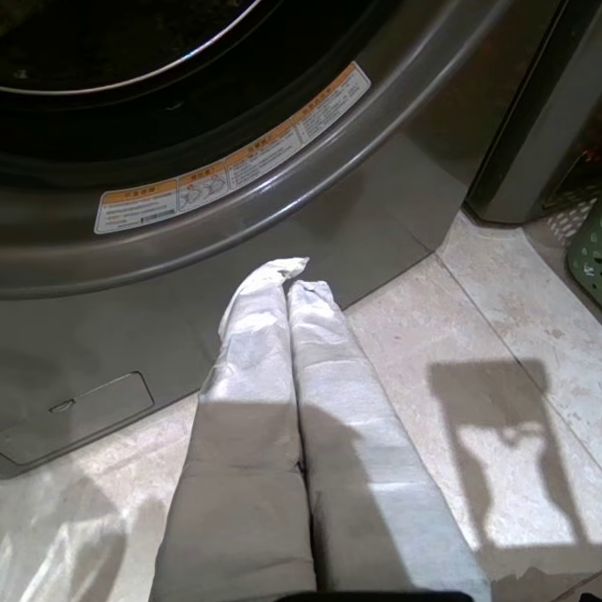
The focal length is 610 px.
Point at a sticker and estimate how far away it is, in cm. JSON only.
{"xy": [147, 203], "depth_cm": 45.6}
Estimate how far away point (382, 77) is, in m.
0.471
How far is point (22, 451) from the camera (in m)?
0.632
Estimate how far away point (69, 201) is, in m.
0.410
